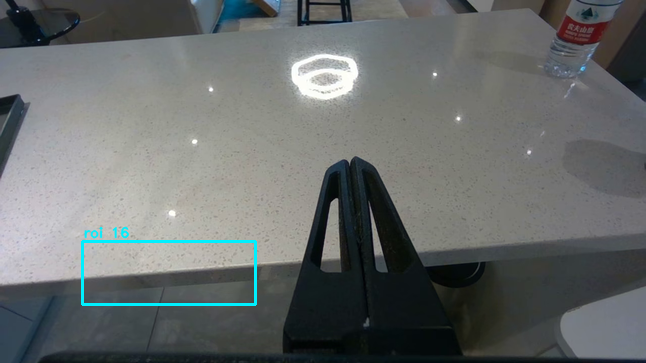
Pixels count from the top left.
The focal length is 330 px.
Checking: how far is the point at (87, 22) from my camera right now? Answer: 190.8 cm
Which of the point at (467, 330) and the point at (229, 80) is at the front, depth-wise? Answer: the point at (229, 80)
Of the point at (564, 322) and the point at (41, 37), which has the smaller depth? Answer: the point at (564, 322)
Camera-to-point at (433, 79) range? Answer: 56.0 cm
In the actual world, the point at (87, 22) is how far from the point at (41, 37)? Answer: 57.8 cm
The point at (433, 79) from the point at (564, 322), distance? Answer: 40.5 cm
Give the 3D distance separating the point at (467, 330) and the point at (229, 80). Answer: 105.7 cm
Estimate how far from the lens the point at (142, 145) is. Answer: 48.0 cm
